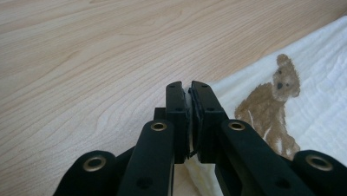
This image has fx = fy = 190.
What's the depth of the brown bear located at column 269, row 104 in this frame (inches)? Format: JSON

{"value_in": 6.5}

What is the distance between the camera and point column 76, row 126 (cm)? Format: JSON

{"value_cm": 13.9}

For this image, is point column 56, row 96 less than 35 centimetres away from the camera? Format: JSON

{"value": true}

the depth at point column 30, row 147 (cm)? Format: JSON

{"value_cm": 12.8}

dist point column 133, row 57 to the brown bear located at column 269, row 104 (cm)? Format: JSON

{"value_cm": 13.0}

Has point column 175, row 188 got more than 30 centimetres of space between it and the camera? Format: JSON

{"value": false}

